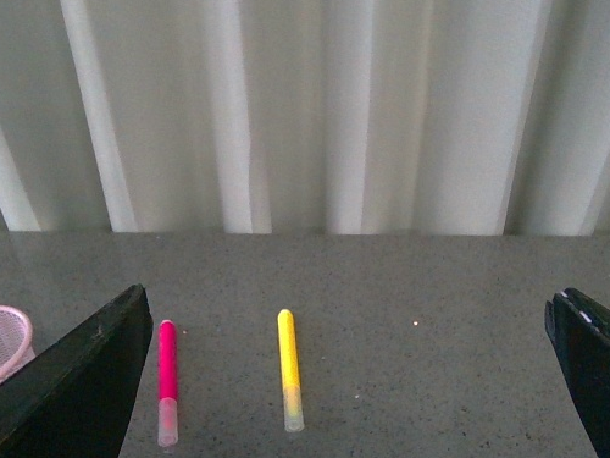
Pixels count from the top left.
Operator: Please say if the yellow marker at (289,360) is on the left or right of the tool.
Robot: left
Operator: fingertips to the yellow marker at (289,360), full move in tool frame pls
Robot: left: 2.0 centimeters, down: 29.3 centimeters, forward: 23.8 centimeters
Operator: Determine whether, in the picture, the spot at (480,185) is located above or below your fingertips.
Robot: above
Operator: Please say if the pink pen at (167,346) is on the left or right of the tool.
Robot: left
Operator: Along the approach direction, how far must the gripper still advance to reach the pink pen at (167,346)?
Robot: approx. 25.5 centimeters
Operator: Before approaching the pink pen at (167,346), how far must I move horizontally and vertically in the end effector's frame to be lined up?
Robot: left: 13.9 centimeters, down: 29.4 centimeters
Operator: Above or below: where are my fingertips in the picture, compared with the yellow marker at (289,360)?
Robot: above
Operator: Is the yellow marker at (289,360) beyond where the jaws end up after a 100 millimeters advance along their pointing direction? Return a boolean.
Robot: true
